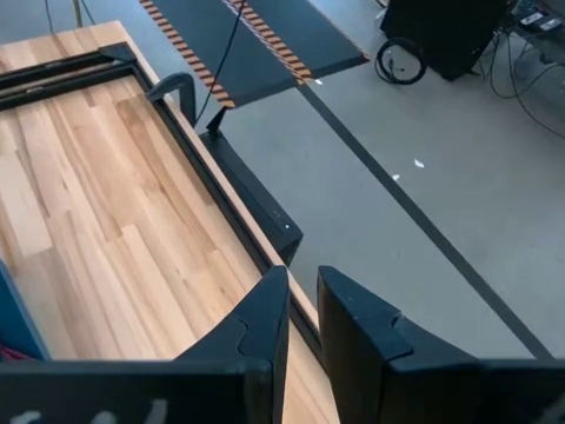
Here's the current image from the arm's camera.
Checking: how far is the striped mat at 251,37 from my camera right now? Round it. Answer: Approximately 237cm.
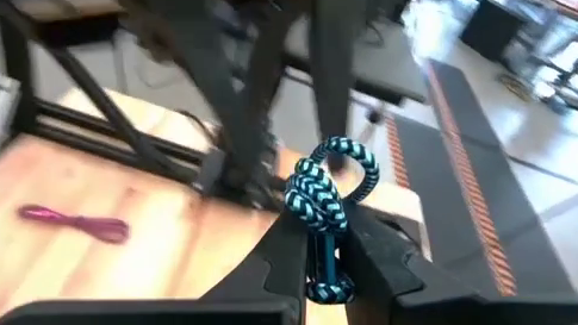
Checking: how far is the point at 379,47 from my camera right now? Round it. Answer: Approximately 108cm.
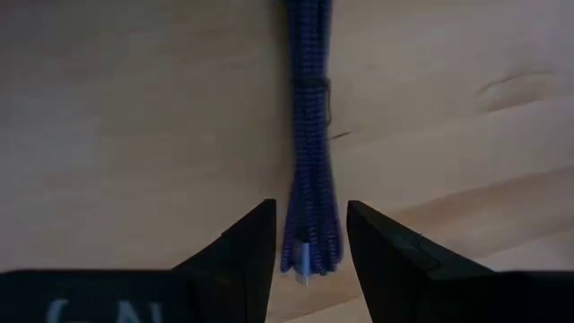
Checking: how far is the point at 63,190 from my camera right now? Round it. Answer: Approximately 11cm.
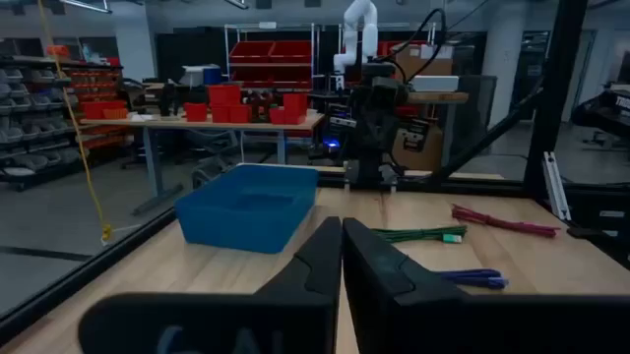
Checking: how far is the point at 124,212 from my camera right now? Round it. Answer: Approximately 279cm.
